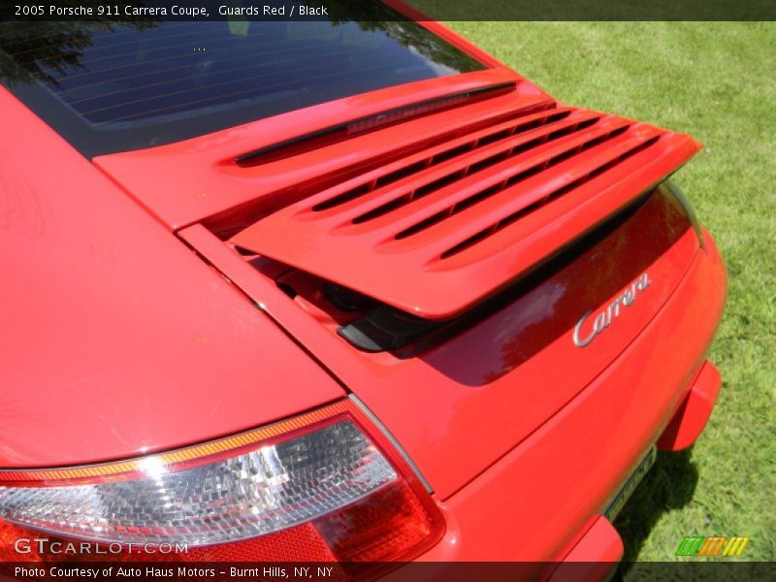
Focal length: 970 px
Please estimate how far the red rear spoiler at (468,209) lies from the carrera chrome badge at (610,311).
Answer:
0.37 meters or so.
